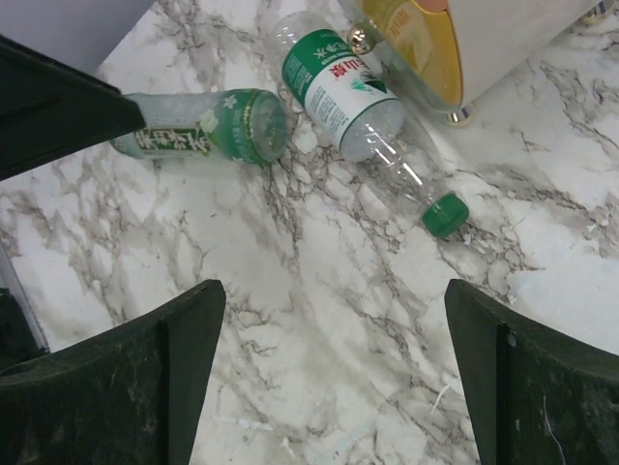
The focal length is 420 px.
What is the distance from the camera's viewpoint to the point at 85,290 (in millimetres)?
477

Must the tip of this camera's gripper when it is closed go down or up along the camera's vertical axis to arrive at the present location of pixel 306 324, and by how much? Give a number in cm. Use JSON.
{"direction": "down", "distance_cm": 5.9}

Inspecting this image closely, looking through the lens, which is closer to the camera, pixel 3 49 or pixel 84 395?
pixel 84 395

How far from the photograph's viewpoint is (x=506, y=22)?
0.626 ft

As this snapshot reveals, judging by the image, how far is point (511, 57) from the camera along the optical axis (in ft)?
0.745

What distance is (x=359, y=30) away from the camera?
0.313m

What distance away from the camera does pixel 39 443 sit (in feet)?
0.216

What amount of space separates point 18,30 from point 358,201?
1.456 feet

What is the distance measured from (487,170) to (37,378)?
315 millimetres

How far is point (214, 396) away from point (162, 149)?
0.231 metres

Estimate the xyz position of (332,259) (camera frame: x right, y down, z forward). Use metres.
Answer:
(0.020, 0.023, 0.360)

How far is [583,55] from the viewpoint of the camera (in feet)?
0.991

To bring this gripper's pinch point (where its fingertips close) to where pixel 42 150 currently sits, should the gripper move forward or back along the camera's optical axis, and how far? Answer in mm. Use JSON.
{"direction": "forward", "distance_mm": 51}

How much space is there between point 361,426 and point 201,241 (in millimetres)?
226

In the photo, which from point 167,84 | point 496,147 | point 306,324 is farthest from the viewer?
point 167,84

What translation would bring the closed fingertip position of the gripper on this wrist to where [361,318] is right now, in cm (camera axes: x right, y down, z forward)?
(3.4, 5.0, 19.0)

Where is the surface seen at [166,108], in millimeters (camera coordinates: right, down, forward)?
(-126, -110, 388)

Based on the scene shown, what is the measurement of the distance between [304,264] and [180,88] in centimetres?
25.3

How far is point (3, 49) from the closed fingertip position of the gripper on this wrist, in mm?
162

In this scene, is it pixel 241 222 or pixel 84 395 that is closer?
pixel 84 395

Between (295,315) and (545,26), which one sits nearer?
(545,26)

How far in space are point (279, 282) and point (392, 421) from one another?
149 millimetres

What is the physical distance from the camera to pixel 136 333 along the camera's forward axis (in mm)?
98

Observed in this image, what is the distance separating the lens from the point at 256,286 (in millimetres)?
387

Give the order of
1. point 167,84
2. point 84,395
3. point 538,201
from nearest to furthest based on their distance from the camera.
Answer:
point 84,395, point 538,201, point 167,84

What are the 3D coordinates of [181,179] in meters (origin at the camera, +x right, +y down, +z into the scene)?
(-0.131, -0.054, 0.449)

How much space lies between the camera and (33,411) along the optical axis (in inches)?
2.53
